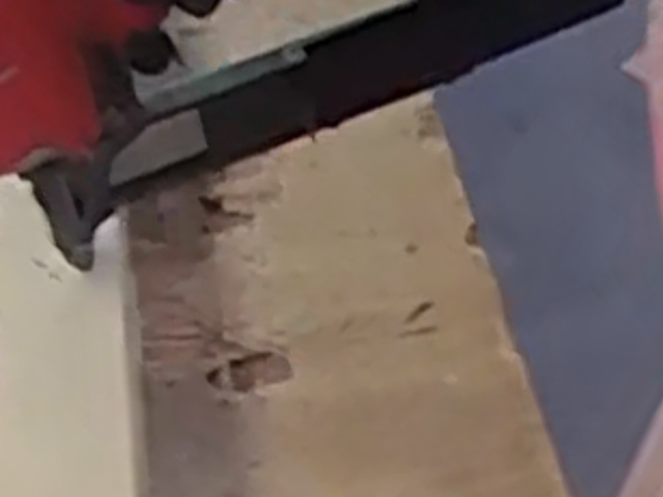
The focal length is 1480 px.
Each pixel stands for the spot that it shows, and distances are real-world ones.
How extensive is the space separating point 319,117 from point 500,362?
155 millimetres

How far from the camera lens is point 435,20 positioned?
0.696m

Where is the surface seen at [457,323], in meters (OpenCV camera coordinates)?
(0.064, 0.038, 0.760)

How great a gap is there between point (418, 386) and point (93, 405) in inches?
6.45

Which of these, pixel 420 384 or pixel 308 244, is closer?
pixel 420 384

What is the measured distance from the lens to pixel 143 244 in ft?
2.705

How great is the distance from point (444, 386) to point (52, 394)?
191 millimetres

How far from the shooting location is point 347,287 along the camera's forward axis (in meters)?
0.779

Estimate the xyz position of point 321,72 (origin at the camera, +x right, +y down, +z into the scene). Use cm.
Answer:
(-0.4, -8.1, 68.1)

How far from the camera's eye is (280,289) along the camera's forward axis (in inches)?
30.75

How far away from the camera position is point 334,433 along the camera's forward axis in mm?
717

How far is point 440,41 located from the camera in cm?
69.9

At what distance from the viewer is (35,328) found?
2.290ft

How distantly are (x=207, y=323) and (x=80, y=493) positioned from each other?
0.157m

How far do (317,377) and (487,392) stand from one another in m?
0.085

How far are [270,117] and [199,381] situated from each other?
5.70 inches

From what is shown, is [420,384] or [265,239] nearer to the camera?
[420,384]

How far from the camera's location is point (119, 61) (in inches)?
24.54

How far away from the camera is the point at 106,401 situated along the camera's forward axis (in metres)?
0.666

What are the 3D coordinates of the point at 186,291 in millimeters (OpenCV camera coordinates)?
(-77, 23, 783)
